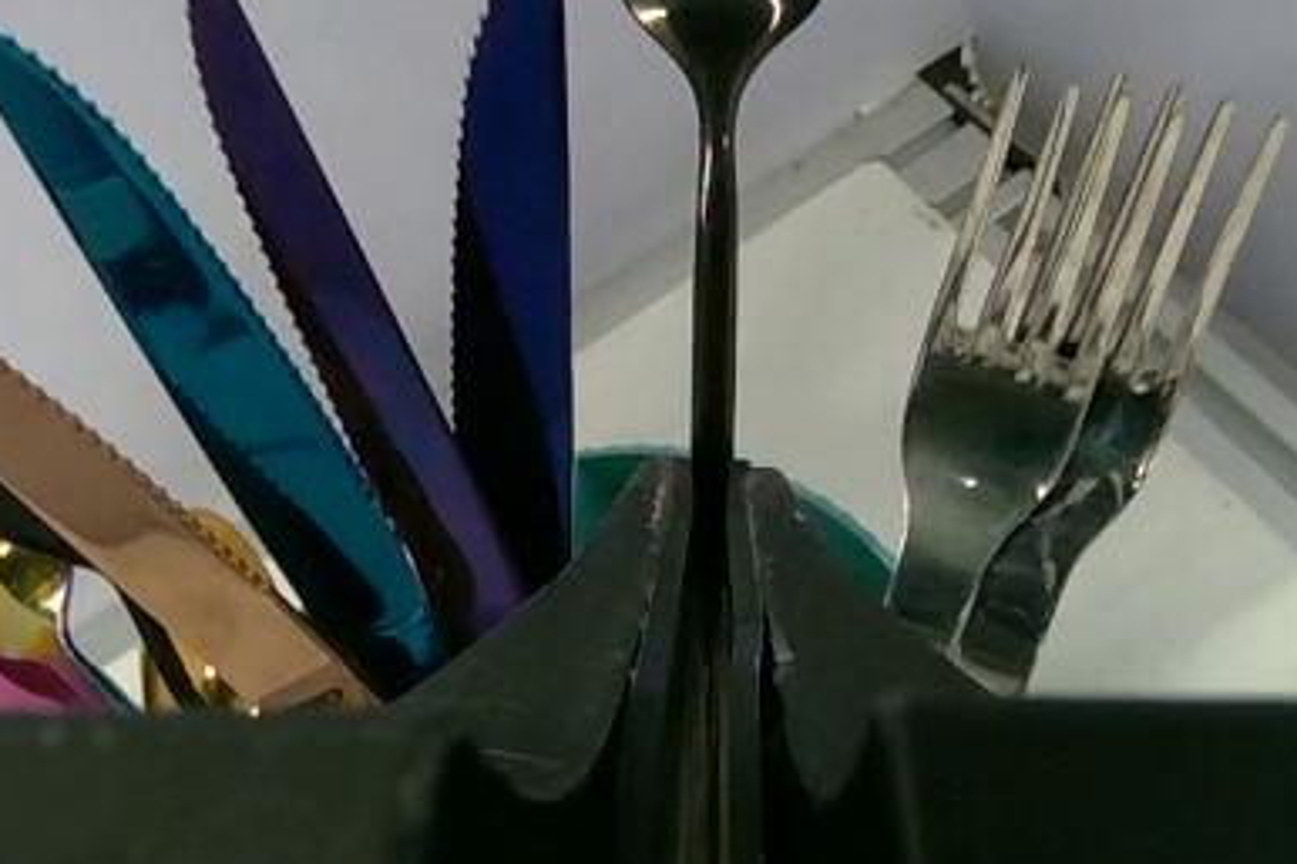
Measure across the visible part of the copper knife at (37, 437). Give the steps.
Real size: about 1.4 cm
Opposite edges: (0, 481), (64, 408)
Apparent size = sqrt((64 - 0)^2 + (481 - 408)^2) = 97 px
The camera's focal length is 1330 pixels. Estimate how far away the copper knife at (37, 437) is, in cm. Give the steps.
Distance = focal length * real size / apparent size = 1330 * 1.4 / 97 = 19.2 cm
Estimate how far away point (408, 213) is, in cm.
38.9
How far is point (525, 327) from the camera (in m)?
0.181
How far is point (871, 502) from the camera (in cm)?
34.1
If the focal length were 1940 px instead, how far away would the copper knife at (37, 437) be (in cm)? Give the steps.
Distance = focal length * real size / apparent size = 1940 * 1.4 / 97 = 28.0 cm
